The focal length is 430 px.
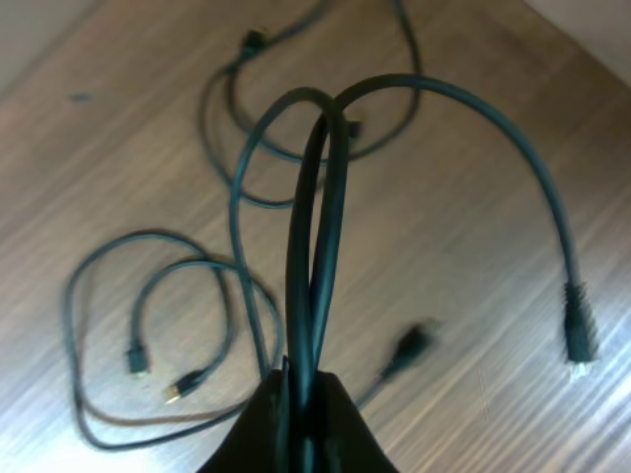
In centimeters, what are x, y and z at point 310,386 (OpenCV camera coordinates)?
(-0.1, 3.0, 8.5)

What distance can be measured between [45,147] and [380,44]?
0.350 m

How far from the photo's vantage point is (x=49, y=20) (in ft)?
1.318

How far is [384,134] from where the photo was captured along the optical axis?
16.18 inches

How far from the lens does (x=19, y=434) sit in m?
0.388

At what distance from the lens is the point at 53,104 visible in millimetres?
422

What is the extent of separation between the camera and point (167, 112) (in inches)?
16.47

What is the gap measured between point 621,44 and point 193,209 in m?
0.415

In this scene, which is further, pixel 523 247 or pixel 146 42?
pixel 146 42

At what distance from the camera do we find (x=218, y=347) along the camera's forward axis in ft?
1.287

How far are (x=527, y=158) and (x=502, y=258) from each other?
0.323 feet

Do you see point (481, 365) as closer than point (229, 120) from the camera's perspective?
Yes

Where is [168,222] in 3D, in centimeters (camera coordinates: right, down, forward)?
(-14.1, -1.3, 40.6)

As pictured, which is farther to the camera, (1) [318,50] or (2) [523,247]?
(1) [318,50]

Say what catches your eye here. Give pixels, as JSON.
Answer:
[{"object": "black cable", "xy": [318, 225]}]

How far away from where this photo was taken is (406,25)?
1.388ft

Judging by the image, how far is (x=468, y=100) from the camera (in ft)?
1.354

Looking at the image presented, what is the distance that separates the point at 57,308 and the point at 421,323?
344 millimetres
